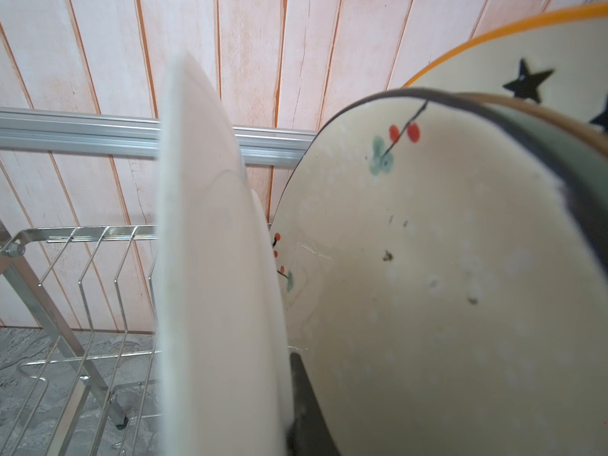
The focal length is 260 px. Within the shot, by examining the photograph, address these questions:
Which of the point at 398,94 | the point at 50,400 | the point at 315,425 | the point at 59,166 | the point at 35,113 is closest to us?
the point at 315,425

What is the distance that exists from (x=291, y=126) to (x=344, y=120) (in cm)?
20.6

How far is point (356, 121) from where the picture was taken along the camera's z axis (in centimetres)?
10.4

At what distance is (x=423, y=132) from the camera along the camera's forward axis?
7.8cm

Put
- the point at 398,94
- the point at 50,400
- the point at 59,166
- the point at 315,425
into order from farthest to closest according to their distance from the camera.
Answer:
the point at 50,400
the point at 59,166
the point at 398,94
the point at 315,425

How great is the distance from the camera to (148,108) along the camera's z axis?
26.7 cm

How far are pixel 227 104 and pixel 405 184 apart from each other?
0.838ft

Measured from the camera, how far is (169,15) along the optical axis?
0.23m

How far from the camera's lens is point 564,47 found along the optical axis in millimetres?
88

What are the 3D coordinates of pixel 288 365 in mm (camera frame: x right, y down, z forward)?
(-5, 39, 77)

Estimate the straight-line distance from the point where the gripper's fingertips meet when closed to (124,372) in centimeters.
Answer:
46.3

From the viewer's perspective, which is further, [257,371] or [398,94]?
[398,94]

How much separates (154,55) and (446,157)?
0.30 meters

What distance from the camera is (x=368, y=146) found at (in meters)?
0.10

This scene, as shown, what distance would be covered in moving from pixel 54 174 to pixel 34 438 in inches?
13.94

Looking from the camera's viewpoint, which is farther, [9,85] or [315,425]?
[9,85]

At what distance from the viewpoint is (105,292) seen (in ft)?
1.33

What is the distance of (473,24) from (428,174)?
0.936ft

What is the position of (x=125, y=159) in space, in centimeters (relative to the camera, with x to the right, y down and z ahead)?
(-22.7, -8.1, 29.5)

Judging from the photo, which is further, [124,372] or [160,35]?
[124,372]

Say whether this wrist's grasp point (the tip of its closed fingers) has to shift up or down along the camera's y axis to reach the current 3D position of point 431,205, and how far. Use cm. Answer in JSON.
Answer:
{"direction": "up", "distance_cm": 5.5}

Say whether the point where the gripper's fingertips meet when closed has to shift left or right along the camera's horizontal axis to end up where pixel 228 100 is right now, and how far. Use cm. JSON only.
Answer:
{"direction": "left", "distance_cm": 7.2}

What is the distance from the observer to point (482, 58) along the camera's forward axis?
109 mm

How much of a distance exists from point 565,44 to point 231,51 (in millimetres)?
254

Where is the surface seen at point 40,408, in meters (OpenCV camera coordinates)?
(-0.402, 0.261, 0.340)

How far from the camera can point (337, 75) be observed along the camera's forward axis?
278 mm

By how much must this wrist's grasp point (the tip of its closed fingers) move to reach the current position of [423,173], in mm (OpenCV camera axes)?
(48, -64, -14)
